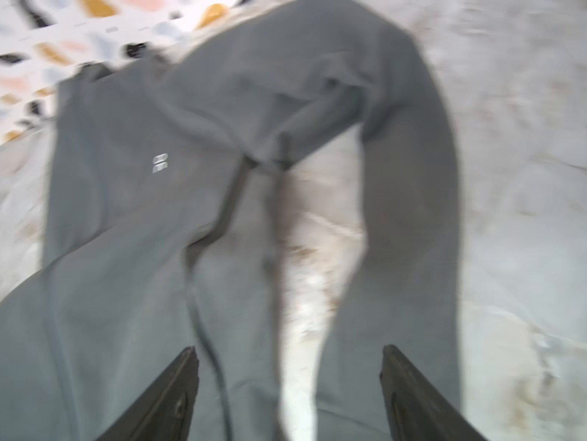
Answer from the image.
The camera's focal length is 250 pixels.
(1) Need to know the nearer one: the spot at pixel [476, 132] or the spot at pixel [535, 254].
Solution: The spot at pixel [535, 254]
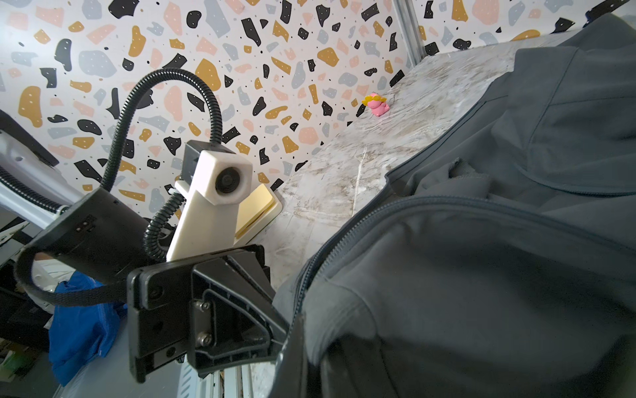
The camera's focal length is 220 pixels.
(2) Need to know the nearer one: the spot at pixel [220, 207] or the spot at pixel [539, 25].
Solution: The spot at pixel [220, 207]
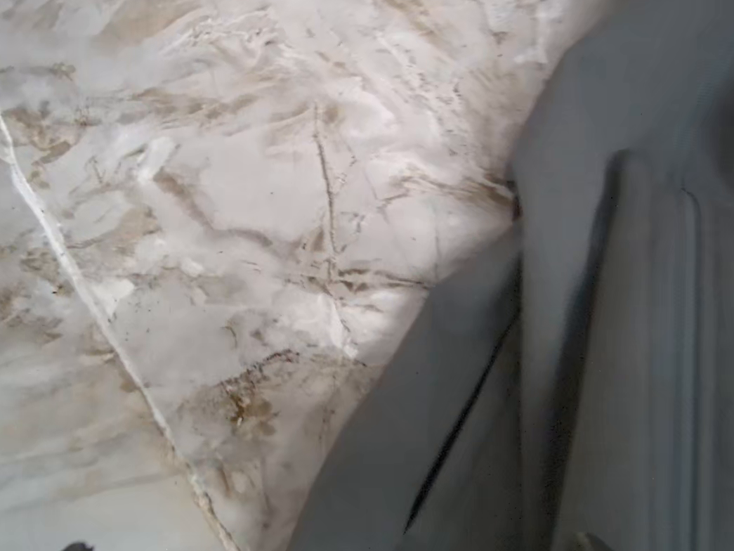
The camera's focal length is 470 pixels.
(3) Need to know the nearer one: the spot at pixel [133, 8] or the spot at pixel [455, 1].
Solution: The spot at pixel [133, 8]
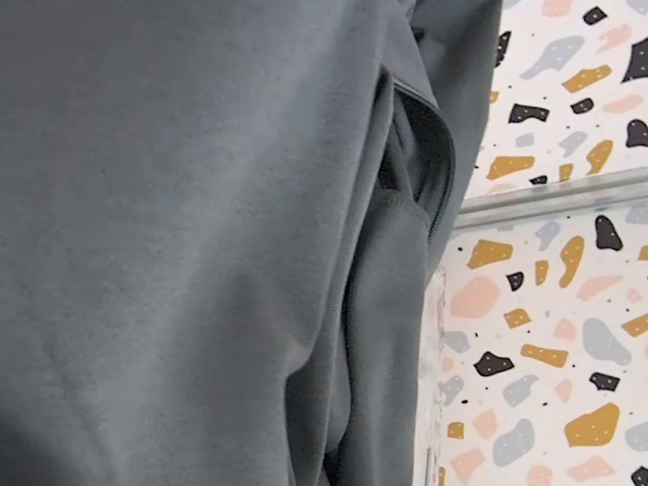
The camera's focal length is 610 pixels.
(4) Need to know the nearer one: the spot at pixel [253, 197] or the spot at pixel [48, 289].
Solution: The spot at pixel [48, 289]
